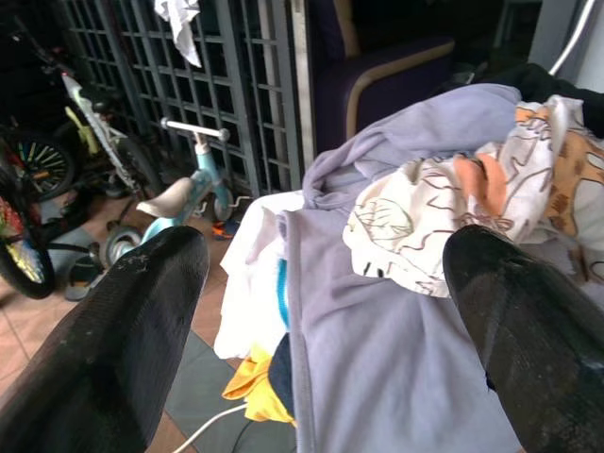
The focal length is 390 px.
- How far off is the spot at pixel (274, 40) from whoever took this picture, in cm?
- 110.6 centimeters
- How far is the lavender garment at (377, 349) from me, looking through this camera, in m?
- 0.254 meters
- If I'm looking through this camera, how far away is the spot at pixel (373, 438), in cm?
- 23.7 centimeters
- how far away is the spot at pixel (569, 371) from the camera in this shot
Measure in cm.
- 6.0 centimeters
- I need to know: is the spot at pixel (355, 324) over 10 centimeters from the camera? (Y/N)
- Y
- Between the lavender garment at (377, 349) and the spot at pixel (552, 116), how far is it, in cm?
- 20.8 centimeters
